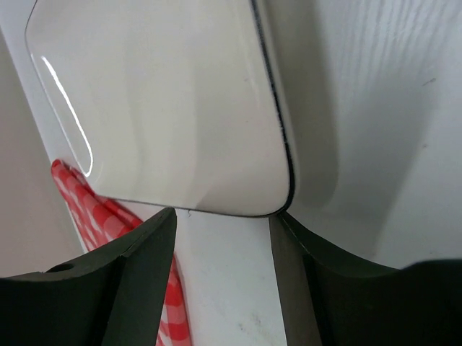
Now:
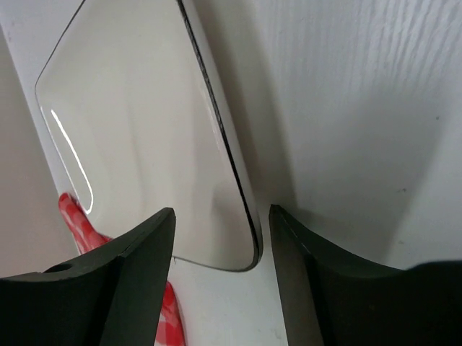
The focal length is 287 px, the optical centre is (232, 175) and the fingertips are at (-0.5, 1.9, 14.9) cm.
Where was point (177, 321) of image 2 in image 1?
[177, 281]
